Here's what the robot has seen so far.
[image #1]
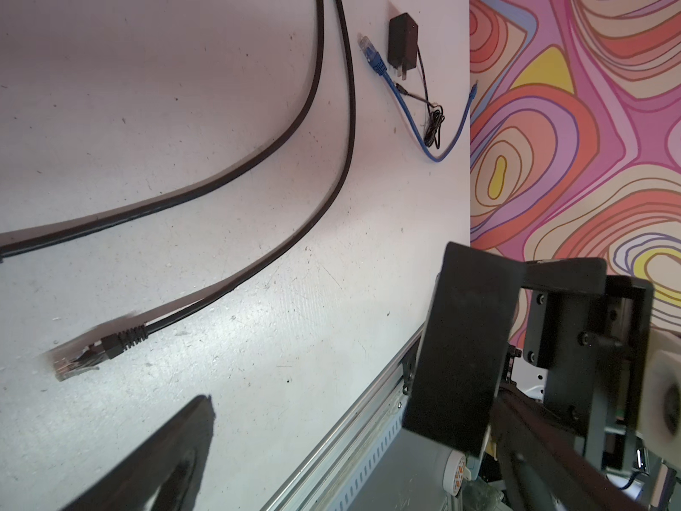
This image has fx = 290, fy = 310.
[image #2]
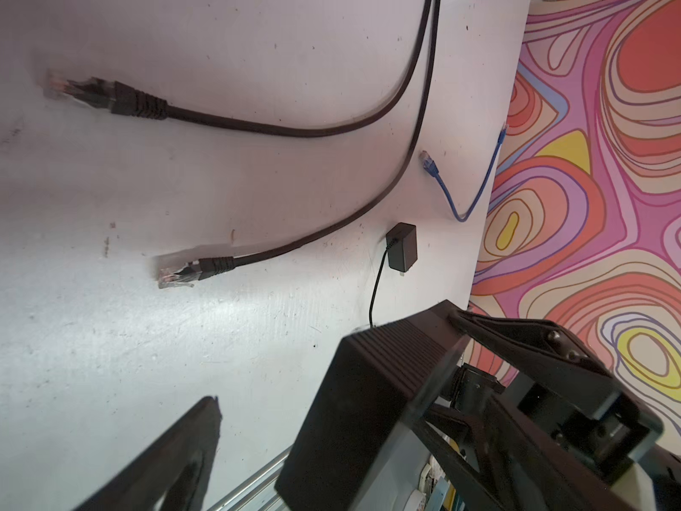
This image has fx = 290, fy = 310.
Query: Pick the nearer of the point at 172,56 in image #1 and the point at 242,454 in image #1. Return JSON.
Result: {"result": "point at 172,56 in image #1"}
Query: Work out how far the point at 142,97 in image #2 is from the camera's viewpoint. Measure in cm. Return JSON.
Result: {"result_cm": 14.0}
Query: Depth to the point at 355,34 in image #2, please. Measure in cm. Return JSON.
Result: {"result_cm": 24.6}
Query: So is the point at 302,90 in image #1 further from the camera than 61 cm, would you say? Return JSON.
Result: {"result": false}
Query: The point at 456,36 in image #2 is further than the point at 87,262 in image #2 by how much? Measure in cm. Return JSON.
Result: {"result_cm": 23.0}
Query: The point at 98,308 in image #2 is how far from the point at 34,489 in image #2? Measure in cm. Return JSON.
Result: {"result_cm": 9.1}
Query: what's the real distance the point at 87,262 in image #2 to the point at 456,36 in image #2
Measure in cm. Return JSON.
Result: {"result_cm": 46.5}
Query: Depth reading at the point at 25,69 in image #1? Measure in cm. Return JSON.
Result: {"result_cm": 14.9}
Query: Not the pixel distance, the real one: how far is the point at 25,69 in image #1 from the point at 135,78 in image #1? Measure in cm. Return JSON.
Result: {"result_cm": 4.7}
